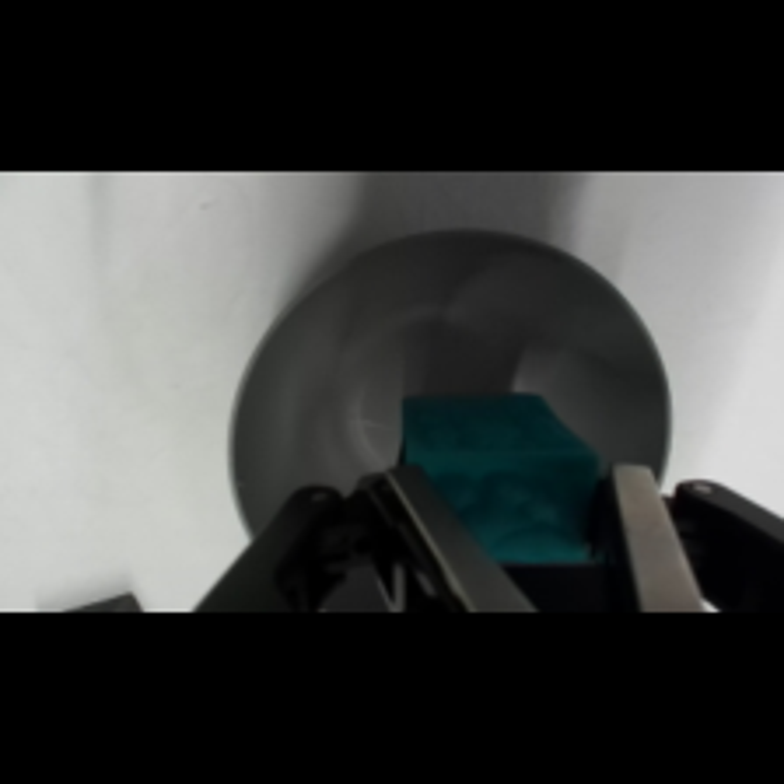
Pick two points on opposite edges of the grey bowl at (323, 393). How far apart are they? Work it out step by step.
True span: about 15.9 cm
Edges: (240, 395), (653, 342)
Apparent span = sqrt((653 - 240)^2 + (395 - 342)^2) = 416 px
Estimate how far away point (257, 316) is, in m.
0.206
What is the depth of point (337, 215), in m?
0.197
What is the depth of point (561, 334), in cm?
19.7
